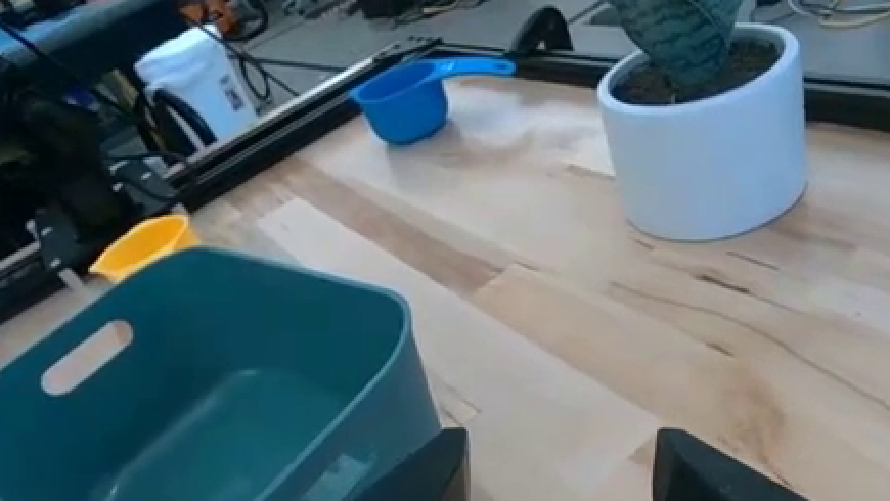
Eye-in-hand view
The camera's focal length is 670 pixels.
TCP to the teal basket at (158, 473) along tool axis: 197 mm
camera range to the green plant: 295 mm
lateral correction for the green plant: right
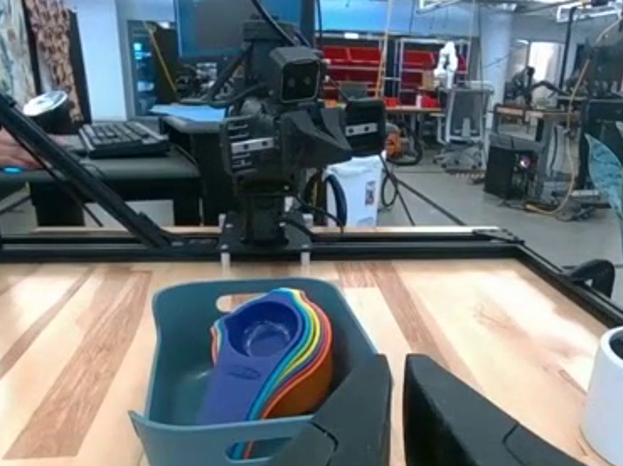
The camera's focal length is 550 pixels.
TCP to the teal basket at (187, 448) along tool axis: 116 mm
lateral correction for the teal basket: left
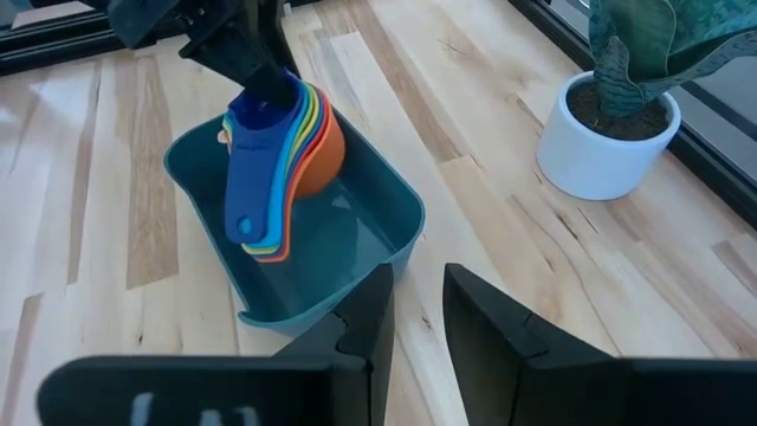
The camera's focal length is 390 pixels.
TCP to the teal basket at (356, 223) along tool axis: 239 mm
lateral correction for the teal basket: left
